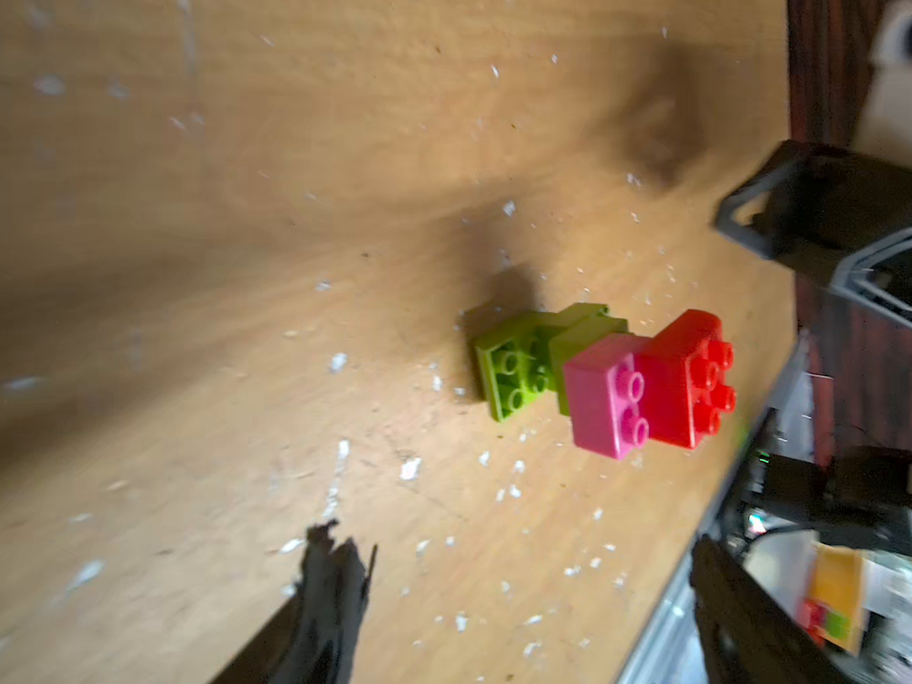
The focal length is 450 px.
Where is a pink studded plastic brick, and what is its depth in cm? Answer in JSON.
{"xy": [604, 382], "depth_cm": 14.9}
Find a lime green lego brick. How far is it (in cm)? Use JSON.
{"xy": [591, 329], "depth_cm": 19.3}
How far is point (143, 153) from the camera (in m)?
0.12
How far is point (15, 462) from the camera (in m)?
0.10
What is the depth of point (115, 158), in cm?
11.4
